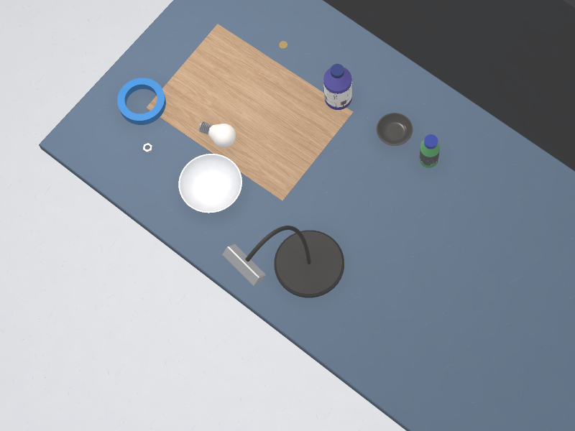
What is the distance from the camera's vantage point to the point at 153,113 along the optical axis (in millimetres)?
3025

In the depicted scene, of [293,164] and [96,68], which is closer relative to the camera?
[293,164]

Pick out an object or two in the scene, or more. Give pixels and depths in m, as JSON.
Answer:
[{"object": "bottle", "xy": [429, 151], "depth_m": 2.896}]

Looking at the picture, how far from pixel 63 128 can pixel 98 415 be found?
0.898 m

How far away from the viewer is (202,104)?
3054 millimetres

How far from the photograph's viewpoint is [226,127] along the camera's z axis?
9.754 feet

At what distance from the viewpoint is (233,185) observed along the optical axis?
2.966 metres

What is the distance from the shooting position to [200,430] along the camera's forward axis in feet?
11.568

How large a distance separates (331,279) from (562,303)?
1.644ft

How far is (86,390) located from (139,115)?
923 mm

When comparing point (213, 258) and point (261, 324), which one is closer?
point (213, 258)

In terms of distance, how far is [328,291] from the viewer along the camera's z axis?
2.868m

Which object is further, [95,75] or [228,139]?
[95,75]

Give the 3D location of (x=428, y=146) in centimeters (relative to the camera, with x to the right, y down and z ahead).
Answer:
(30.8, -15.0, 288.1)

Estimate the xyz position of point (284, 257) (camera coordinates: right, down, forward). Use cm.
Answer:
(-0.6, 9.3, 289.2)

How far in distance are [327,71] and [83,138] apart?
58.6 cm

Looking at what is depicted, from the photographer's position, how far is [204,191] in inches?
117.05

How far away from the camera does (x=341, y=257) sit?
2886 mm
